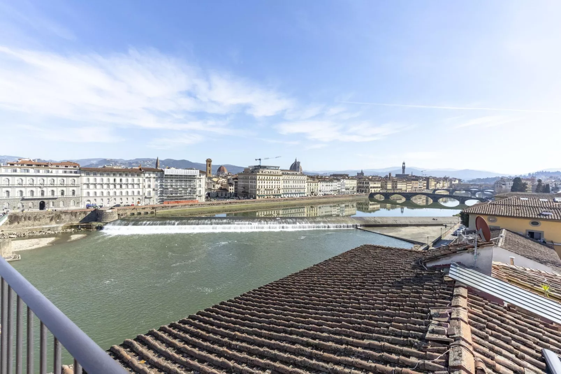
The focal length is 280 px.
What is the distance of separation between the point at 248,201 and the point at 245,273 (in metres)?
42.0

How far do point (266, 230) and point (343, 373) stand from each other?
28.6 meters

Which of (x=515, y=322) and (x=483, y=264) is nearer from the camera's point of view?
(x=515, y=322)

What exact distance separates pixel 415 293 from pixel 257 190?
6796cm

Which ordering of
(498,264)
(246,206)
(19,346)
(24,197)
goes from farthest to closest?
(246,206)
(24,197)
(498,264)
(19,346)

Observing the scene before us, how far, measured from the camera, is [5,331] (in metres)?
1.46

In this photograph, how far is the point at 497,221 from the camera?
15641 millimetres

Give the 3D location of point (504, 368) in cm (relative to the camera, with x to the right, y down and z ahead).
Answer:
(254, 205, 322)

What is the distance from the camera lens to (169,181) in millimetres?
54156

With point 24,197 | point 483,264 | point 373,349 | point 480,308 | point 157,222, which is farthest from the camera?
point 24,197

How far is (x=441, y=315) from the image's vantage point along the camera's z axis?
407 centimetres

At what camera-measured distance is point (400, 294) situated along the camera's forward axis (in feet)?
17.5

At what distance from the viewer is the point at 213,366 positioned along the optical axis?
13.2 feet

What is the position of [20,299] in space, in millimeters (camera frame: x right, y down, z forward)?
(-1220, 528, 1332)

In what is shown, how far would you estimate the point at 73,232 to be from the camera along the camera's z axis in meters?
31.3

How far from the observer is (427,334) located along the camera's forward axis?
142 inches

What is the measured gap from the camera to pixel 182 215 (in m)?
46.1

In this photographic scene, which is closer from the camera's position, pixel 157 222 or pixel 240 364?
pixel 240 364

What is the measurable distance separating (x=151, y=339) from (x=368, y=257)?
298 inches

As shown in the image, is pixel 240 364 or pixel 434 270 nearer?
pixel 240 364

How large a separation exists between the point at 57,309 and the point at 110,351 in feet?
16.2

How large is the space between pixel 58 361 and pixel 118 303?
597 inches

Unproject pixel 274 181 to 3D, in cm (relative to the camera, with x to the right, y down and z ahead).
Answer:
(-174, -136, 7650)
